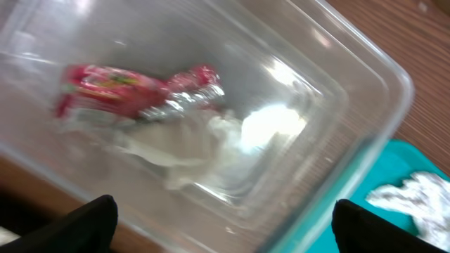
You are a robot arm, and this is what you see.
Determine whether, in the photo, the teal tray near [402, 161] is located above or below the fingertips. above
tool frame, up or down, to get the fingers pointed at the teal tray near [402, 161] down
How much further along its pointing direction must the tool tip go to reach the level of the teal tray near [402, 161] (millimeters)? 149 mm
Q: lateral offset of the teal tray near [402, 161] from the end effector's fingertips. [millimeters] 206 mm to the right
